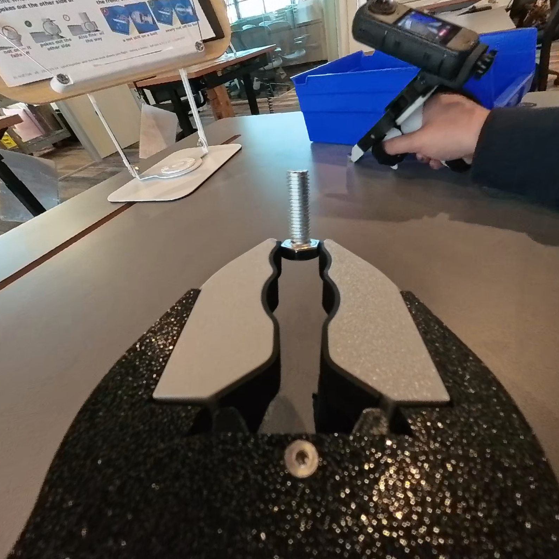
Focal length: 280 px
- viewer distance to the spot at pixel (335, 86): 0.385 metres
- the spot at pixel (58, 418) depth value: 0.203 metres
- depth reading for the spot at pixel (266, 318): 0.086 metres
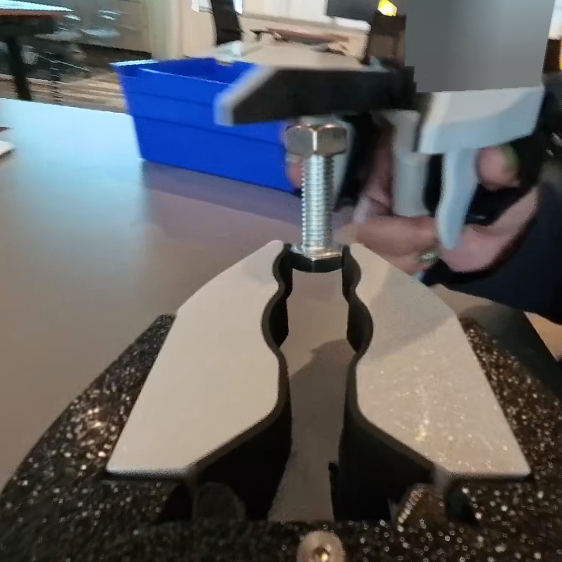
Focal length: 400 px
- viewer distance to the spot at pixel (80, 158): 0.497 metres
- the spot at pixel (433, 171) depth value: 0.169 metres
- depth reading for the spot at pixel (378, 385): 0.076 metres
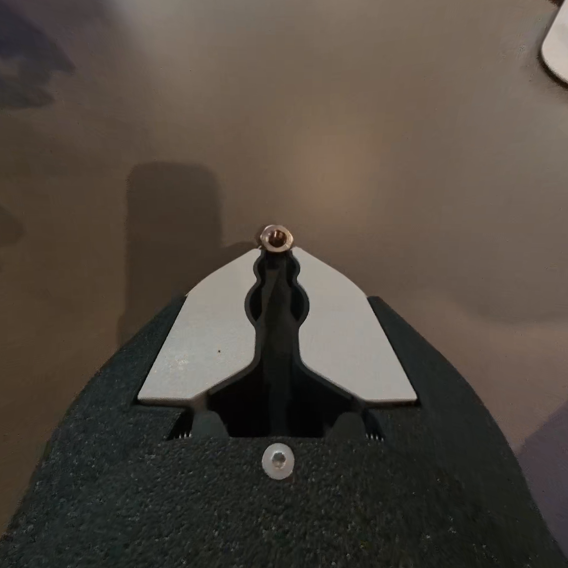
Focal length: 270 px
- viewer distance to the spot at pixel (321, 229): 0.157 metres
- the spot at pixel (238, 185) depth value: 0.158 metres
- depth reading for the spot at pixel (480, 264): 0.162 metres
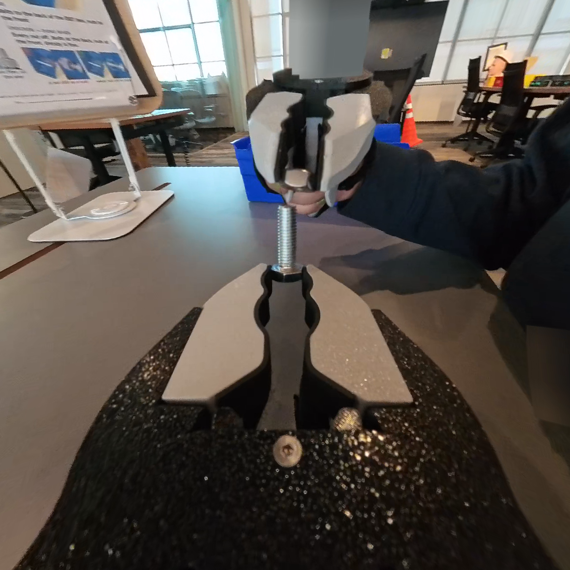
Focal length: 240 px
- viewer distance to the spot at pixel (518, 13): 4.185 metres
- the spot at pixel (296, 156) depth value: 0.163 metres
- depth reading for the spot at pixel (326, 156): 0.111 metres
